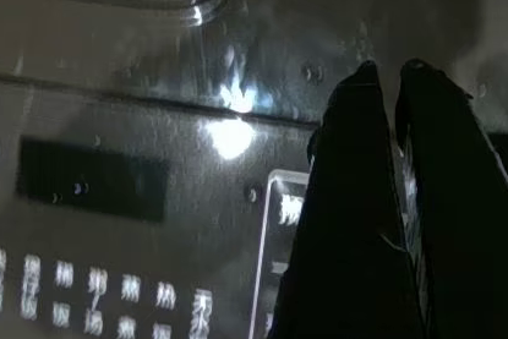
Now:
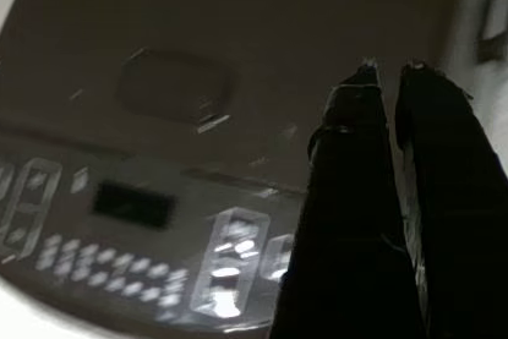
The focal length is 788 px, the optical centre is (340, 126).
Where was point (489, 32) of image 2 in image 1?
out of view
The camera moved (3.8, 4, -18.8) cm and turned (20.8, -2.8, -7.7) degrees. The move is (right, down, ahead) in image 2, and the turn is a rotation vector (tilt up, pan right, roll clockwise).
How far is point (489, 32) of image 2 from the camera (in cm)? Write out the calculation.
Match in image 1: out of view, so can't triangulate
Estimated depth ~ 42.8 cm
